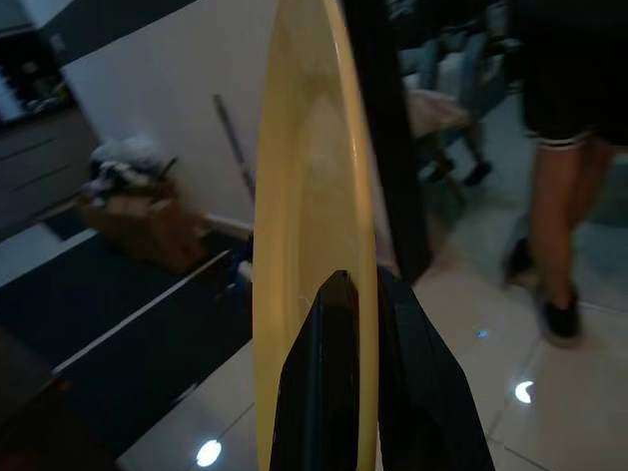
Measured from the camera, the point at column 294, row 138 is 0.183 meters away.
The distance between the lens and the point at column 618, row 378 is 0.856 meters.
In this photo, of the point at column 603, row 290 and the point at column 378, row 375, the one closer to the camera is the point at column 378, row 375.
